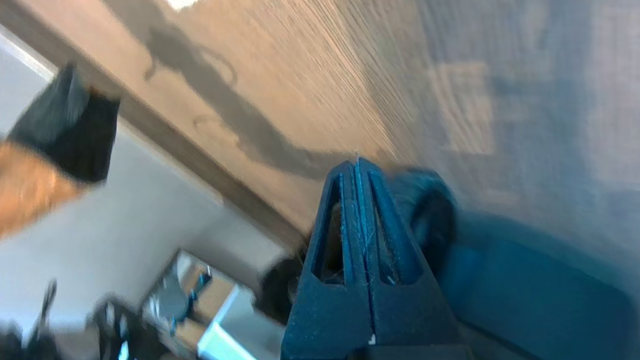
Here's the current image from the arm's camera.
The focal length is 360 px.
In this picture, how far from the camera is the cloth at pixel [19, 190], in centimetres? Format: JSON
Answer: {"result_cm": 40.4}
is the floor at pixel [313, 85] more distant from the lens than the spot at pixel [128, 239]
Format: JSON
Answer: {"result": false}
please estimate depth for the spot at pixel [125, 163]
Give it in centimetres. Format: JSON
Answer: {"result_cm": 76.9}
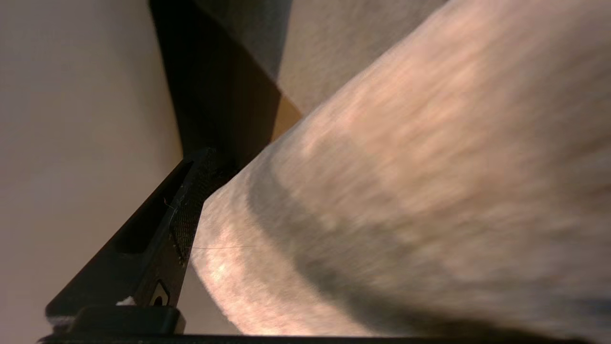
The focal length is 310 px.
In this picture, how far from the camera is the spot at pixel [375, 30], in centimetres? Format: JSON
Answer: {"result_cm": 23.3}
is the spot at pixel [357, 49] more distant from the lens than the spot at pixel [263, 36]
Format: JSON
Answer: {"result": false}
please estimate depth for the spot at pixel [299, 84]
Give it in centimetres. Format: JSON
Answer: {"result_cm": 33.1}
